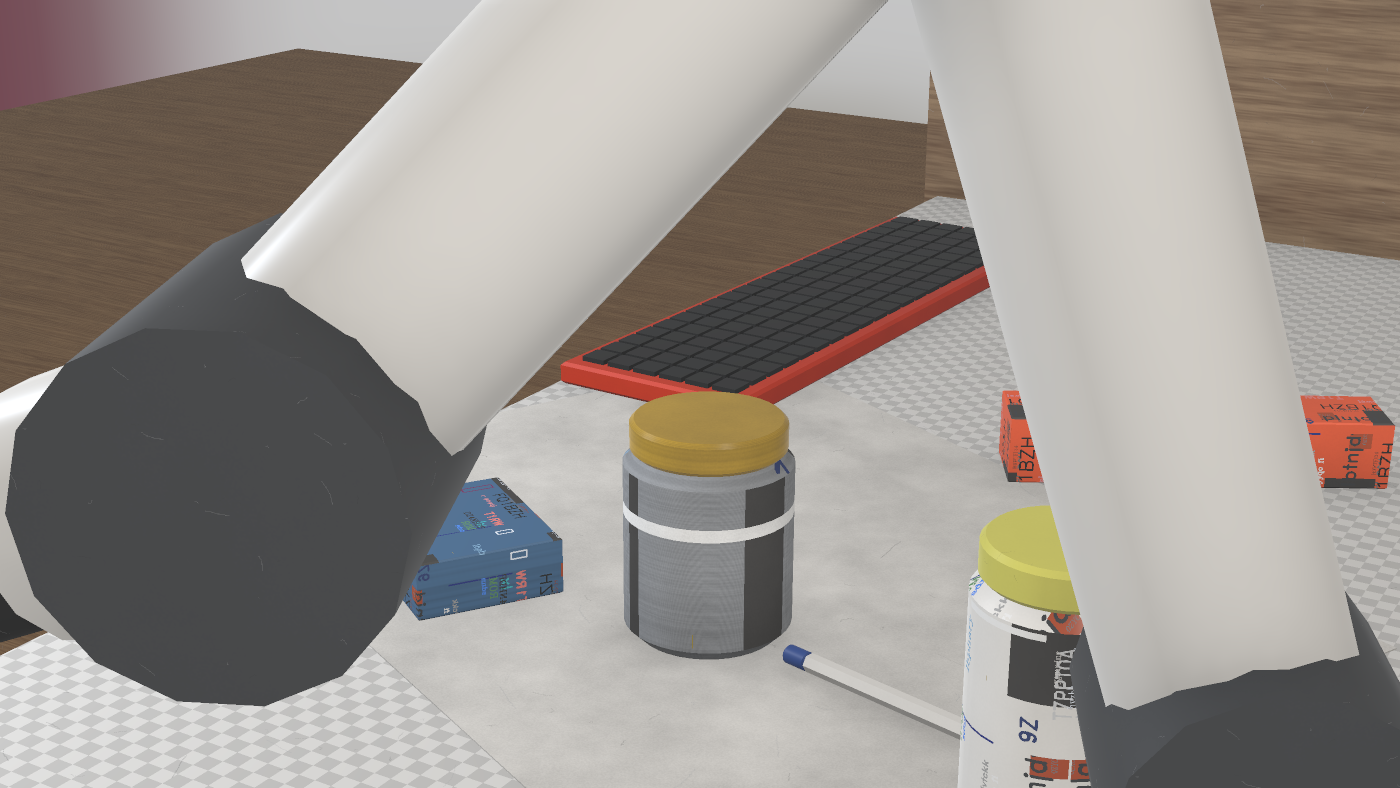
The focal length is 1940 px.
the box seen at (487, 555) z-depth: 890 mm
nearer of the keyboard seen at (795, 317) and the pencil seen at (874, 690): the pencil
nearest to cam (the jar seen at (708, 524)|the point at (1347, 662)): the point at (1347, 662)
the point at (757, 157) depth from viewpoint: 5434 mm
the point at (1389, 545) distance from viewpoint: 972 mm
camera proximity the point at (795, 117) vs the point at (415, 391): the point at (415, 391)
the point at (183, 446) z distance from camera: 433 mm
